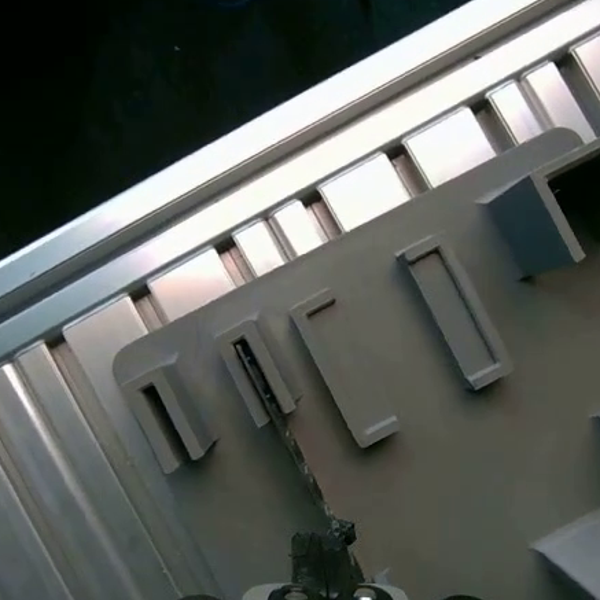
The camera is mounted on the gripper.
Question: What width must the gripper clear to close on the grey holder block at pixel (463, 320)? Use inches.
Answer: about 0.7 inches

Question: How long is the grey holder block at pixel (463, 320), as best you can tell? Use inches.
Answer: about 2.3 inches

